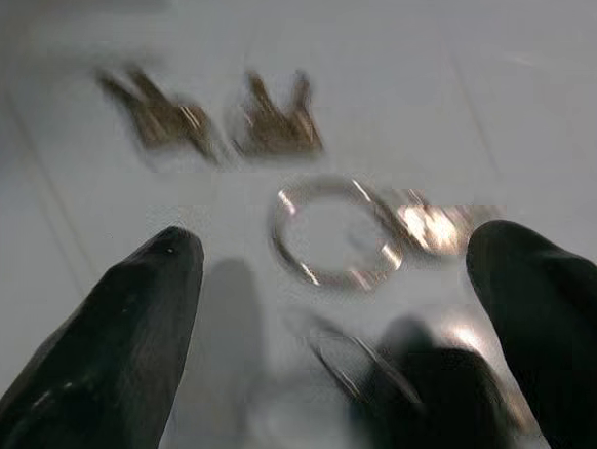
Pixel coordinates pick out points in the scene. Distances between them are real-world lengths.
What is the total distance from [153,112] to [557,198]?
0.545ft

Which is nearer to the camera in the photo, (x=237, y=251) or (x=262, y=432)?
(x=262, y=432)

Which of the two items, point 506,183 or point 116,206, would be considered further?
point 506,183

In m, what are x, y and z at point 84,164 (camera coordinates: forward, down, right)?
(0.150, -0.021, -0.076)

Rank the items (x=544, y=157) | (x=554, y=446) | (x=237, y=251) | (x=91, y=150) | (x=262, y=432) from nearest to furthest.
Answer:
(x=554, y=446), (x=262, y=432), (x=237, y=251), (x=91, y=150), (x=544, y=157)

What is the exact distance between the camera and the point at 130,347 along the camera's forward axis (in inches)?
2.48

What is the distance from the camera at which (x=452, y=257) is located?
0.139 metres

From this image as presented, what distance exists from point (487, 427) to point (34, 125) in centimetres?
18.0

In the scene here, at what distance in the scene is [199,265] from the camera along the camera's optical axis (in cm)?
10.7

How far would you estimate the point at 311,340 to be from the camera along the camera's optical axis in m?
0.117

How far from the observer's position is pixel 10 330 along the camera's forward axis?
111 mm

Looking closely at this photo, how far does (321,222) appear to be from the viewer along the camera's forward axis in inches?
5.66

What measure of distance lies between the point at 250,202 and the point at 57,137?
7.8 cm

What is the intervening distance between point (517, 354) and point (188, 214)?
0.103m

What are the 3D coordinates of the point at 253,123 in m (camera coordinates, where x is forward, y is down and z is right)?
(0.172, -0.041, -0.018)

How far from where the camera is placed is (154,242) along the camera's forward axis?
0.089m

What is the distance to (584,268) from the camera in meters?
0.071

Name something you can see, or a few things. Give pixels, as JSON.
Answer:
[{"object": "ring", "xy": [335, 232]}]
